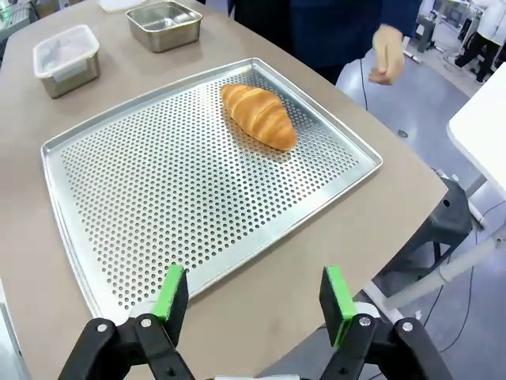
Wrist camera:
In the sentence 'the bread at (x=257, y=110) is ___ than the perforated tray at (x=159, y=184)', which word makes the sentence false, bigger or smaller?
bigger

Which way should the wrist camera pan, left or right, to bring the container at (x=66, y=49) to the middle of the image?
left

Where should a robot be, right or left of the container at (x=66, y=49), to pull it away from the side edge of the picture it's nearest?
right

